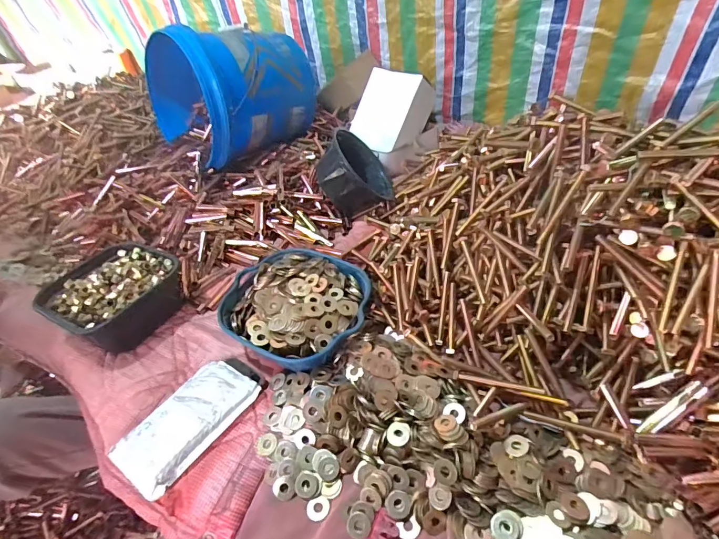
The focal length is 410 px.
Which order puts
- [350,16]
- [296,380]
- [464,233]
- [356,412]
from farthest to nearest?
[350,16]
[464,233]
[296,380]
[356,412]

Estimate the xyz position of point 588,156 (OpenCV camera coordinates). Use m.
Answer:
(0.292, -0.144, 0.520)

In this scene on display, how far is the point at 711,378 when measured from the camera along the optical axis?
0.458m

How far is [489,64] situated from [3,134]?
126.1 cm

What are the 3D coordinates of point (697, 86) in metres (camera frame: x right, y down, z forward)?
(0.637, -0.345, 0.768)

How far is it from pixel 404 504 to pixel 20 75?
7.934 ft

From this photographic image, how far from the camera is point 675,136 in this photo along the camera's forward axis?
483 mm

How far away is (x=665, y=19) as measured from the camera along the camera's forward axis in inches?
28.73

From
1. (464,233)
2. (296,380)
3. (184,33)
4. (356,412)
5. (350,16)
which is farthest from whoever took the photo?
(350,16)

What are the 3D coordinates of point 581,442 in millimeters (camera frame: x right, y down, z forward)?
(243, 190, 447)

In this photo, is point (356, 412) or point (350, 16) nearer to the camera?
point (356, 412)

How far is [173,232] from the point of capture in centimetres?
77.5

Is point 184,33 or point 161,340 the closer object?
point 161,340

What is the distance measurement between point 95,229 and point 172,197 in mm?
160

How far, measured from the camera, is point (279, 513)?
17.36 inches

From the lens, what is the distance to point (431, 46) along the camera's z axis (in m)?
0.976

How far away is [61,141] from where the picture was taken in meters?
1.014

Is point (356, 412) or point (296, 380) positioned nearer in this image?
point (356, 412)

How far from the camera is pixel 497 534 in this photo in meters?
0.390

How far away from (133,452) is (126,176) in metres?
0.631

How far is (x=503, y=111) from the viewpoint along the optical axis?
1.010 m

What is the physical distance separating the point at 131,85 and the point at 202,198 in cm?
56.0

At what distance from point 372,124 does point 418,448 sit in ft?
2.196
